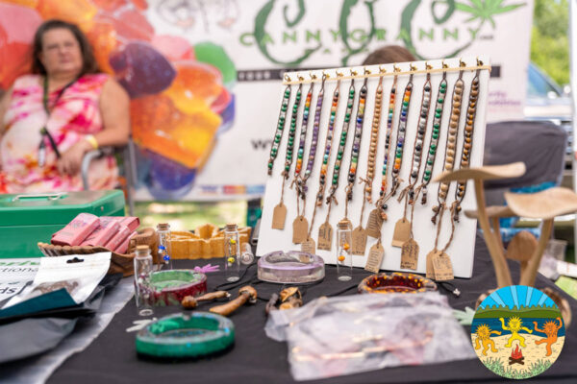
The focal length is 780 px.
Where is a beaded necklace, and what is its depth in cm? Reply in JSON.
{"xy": [436, 254], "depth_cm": 95.3}
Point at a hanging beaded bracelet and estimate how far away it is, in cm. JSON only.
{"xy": [279, 129], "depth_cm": 106.8}
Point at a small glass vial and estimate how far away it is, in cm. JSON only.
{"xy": [142, 279], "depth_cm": 87.3}
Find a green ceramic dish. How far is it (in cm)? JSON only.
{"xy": [187, 336], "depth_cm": 76.3}
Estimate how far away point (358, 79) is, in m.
1.035
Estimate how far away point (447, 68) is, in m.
0.976
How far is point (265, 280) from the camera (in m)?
0.940
